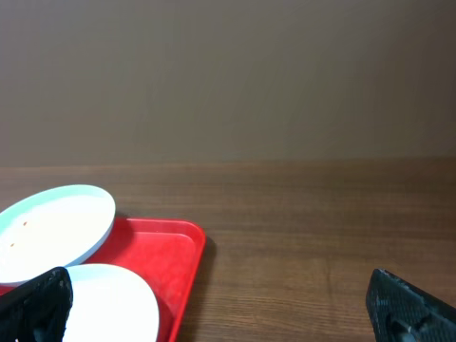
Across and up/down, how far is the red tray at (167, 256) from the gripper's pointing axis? left: 7 cm, down: 18 cm
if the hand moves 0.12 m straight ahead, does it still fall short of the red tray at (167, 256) yes
